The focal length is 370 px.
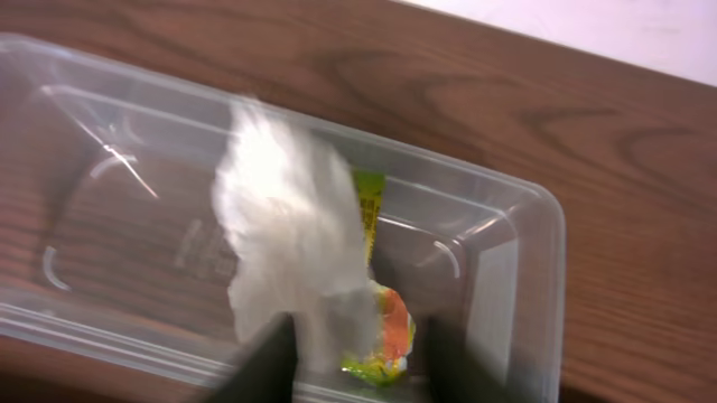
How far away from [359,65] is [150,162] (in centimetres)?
19.5

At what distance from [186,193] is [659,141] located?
0.430 m

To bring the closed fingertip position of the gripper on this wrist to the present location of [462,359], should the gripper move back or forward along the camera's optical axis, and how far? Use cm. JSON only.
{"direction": "back", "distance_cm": 2.7}

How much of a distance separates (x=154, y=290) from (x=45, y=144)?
0.144 meters

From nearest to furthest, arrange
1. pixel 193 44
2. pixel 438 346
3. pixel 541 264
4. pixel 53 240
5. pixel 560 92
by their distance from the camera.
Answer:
pixel 438 346 < pixel 541 264 < pixel 53 240 < pixel 193 44 < pixel 560 92

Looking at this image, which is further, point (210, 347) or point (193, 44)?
point (193, 44)

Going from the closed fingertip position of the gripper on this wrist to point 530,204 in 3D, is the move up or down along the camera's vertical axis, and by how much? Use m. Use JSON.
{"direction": "up", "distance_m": 0.033}

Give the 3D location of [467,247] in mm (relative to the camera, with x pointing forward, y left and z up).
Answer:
(282, -82, -35)

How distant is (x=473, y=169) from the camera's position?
0.657 feet

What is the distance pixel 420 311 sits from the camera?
265 mm

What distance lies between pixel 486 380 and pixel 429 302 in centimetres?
21.3

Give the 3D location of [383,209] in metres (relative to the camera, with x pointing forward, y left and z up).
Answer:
(0.277, -0.017, -0.005)

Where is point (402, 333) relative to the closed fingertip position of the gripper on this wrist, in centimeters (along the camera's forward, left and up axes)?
(12.3, -2.6, -4.4)

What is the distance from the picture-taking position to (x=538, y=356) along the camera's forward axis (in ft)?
0.565

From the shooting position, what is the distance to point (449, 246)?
0.284 meters

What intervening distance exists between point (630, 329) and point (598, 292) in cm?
3.5

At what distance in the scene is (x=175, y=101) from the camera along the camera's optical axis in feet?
0.682

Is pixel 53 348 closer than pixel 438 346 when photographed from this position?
No

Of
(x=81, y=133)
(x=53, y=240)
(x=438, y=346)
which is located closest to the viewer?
(x=438, y=346)

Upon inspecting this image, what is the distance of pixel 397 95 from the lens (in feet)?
1.078

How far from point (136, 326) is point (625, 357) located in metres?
0.354

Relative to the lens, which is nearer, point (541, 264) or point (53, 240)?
point (541, 264)

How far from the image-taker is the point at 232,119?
0.211m

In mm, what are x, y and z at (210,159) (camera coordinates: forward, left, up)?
(275, 115, 33)

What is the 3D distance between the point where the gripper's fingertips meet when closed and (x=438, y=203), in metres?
0.160

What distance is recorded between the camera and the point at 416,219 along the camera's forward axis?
0.277 m

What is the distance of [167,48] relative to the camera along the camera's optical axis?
0.315 m
